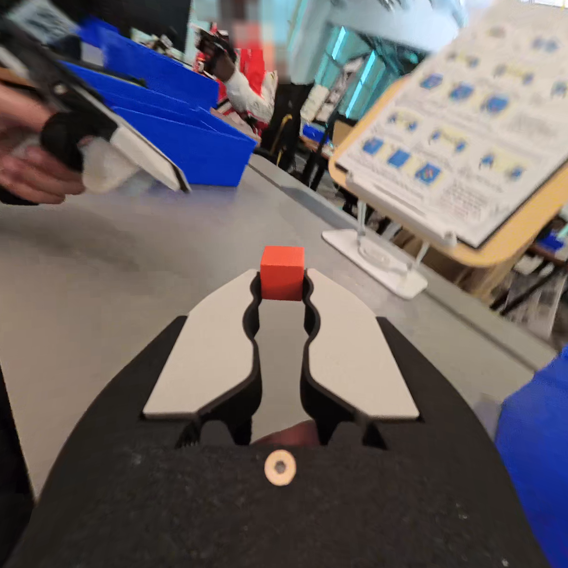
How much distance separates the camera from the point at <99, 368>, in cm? 17.9
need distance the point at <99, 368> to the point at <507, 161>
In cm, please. 55.7
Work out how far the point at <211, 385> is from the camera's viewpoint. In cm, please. 6.8
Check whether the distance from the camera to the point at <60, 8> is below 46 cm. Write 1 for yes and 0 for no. 1
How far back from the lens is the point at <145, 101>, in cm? 53.6
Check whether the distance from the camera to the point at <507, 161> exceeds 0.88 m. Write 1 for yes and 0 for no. 0
